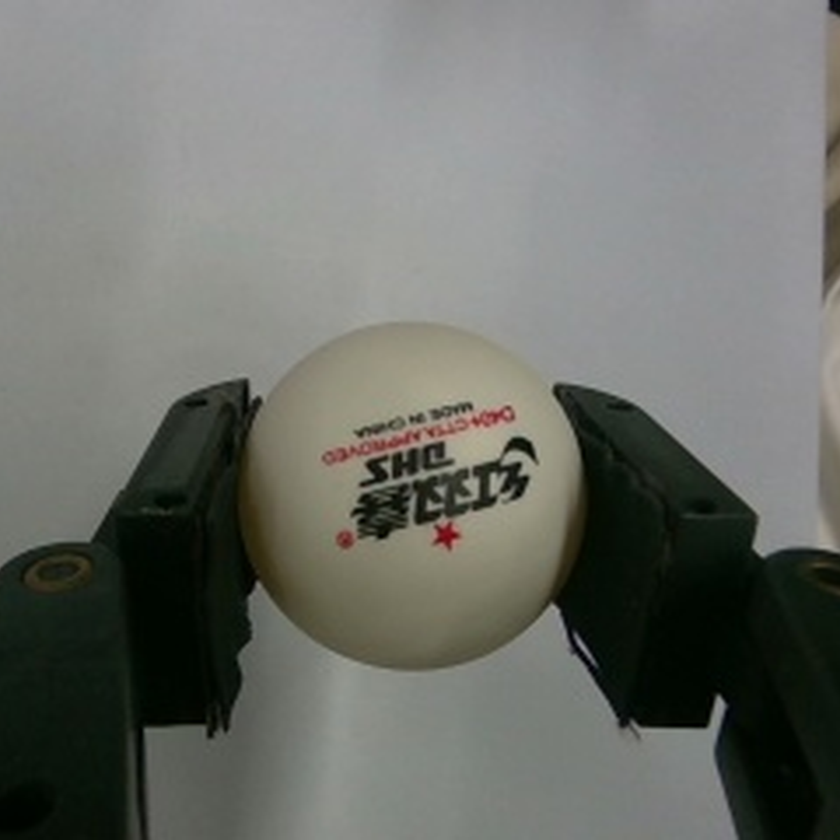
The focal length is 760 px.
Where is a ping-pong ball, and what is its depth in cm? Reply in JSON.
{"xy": [414, 488], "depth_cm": 6.3}
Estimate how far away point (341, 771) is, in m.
0.17
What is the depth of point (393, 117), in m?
0.18
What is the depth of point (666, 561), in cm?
6.7
